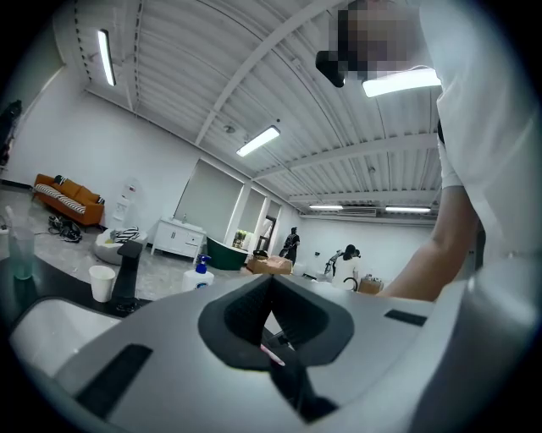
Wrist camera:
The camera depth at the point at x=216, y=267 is 9.3 feet.
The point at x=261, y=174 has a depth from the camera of 11.9 feet.
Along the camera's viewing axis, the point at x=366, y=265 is 11.2 feet out.
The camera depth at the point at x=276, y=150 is 8.6 feet.
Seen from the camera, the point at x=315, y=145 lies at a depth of 7.0 feet.
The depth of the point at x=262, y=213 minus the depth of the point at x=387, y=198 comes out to 6.6 feet.
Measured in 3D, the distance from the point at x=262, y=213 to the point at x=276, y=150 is 7.8 feet.
